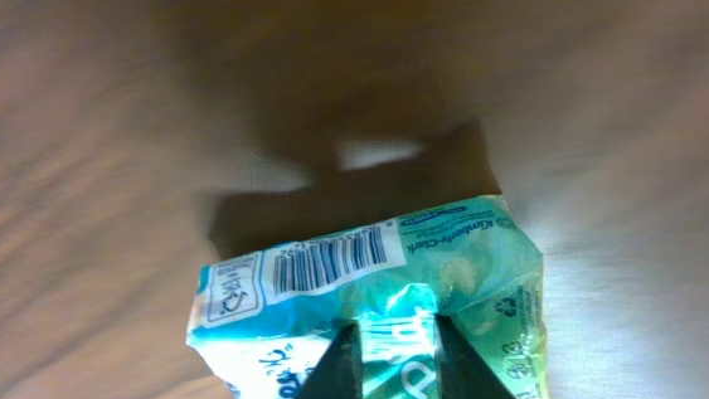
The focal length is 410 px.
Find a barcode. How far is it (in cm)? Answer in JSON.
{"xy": [311, 266], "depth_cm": 9.1}
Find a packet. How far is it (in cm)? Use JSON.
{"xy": [446, 261], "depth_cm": 8.5}
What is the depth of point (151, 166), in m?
0.09
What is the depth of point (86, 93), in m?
0.08
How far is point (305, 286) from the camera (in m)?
0.09
